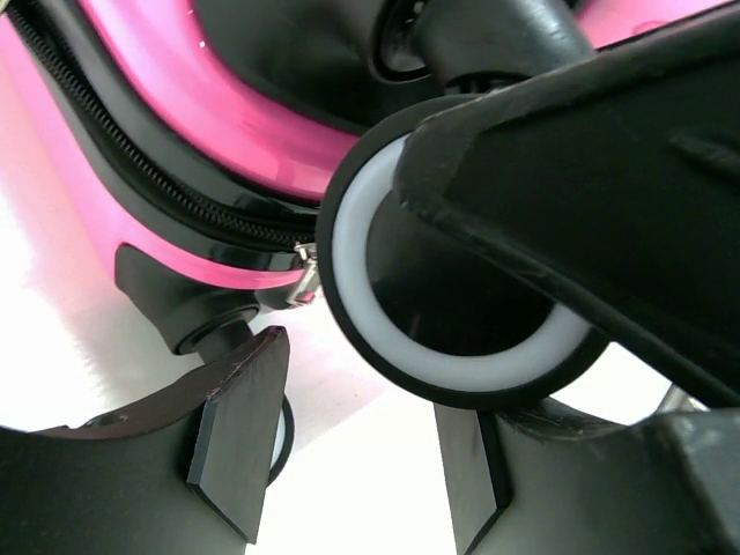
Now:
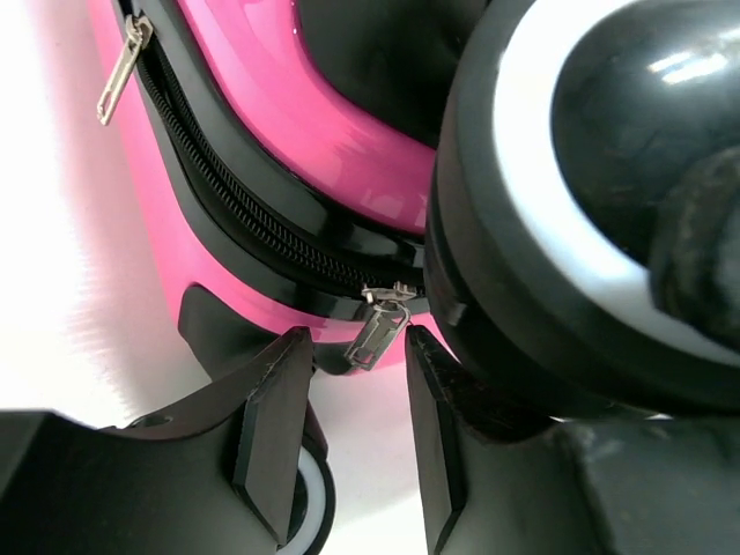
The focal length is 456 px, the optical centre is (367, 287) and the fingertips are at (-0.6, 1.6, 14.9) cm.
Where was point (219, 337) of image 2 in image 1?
[158, 291]
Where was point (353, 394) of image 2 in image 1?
[296, 322]
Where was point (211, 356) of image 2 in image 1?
[153, 308]
